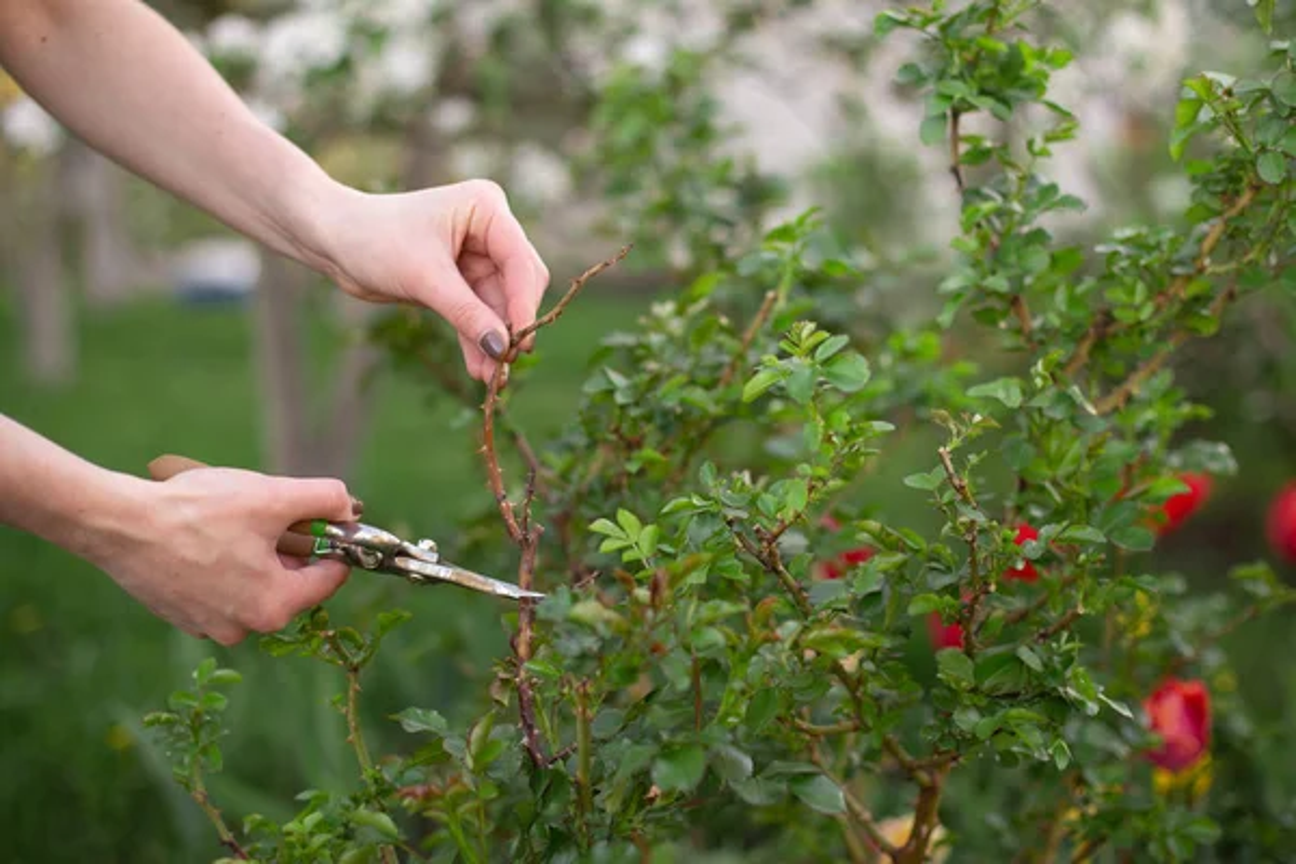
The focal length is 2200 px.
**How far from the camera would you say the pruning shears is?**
The pruning shears sits about 107.3 centimetres away.

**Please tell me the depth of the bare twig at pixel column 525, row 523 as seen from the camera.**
The camera is 105.4 centimetres from the bare twig at pixel column 525, row 523.

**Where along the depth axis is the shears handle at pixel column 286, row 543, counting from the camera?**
Looks like 107.4 centimetres.

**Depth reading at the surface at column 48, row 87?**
Its depth is about 128.8 centimetres.

